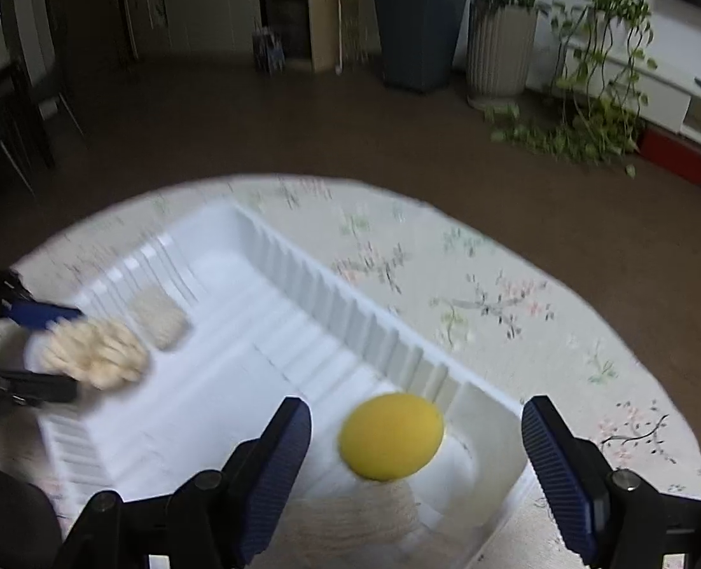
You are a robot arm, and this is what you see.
1. What is the direct line distance between the surface at [547, 86] and the surface at [292, 135]?
approx. 1121 mm
2. Tell me the distance from the viewpoint to the surface at [120, 351].
approx. 195 mm
3. What's the distance to the surface at [292, 135] from the camera position?
approx. 1493 mm
4. What is the distance between the surface at [673, 182] and the surface at [635, 208], measured point to point?
approx. 391 mm
5. What's the depth of the surface at [635, 208] in this frame?
approx. 1006 mm
6. What distance separates the surface at [547, 86] from the camera?
approx. 1408 mm
7. Who is nearer to the camera, the surface at [673, 182] or the surface at [130, 318]?
the surface at [130, 318]
